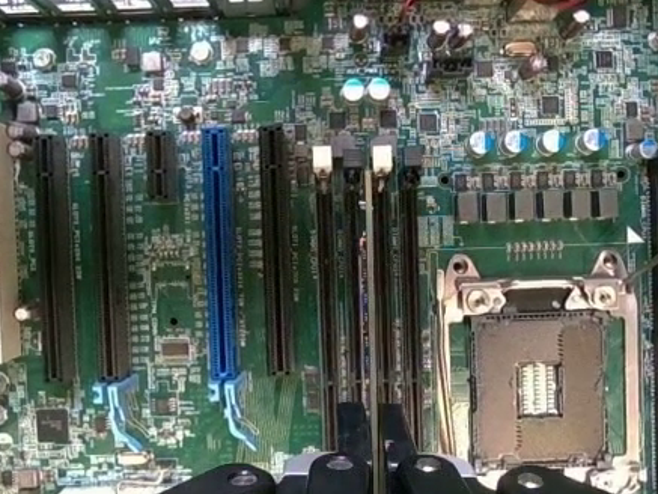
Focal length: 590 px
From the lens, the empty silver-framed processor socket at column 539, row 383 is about 0.22 m away.
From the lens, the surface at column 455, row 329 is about 0.22 m away.
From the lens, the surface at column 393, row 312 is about 0.22 m away.
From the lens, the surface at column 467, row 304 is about 0.22 m away.
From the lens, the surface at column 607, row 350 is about 0.22 m away.
